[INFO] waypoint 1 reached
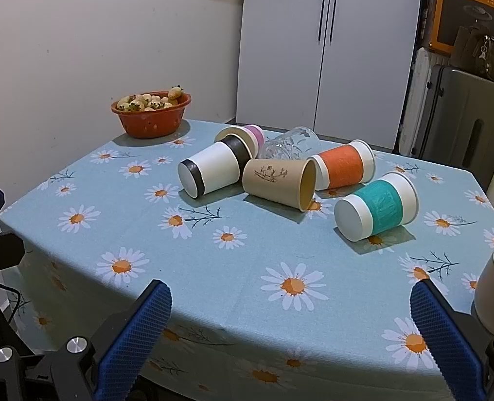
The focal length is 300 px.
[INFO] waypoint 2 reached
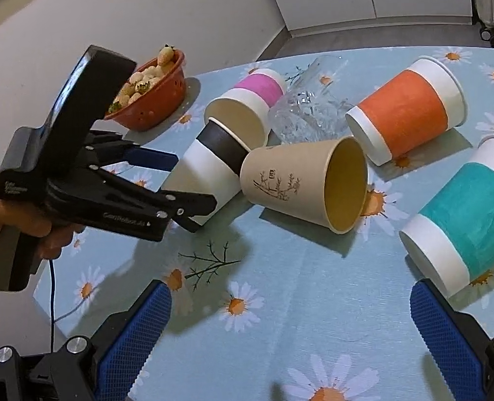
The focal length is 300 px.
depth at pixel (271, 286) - 23 centimeters.
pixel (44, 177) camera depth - 16 centimeters.
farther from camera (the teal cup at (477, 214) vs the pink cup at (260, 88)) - The pink cup.
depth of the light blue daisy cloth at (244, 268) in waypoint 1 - 31 centimeters.
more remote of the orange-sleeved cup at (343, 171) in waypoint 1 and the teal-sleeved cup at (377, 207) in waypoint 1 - The orange-sleeved cup.
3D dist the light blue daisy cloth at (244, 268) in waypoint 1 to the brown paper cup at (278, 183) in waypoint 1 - 12 centimeters.
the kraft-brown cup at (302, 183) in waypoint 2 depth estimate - 20 centimeters.
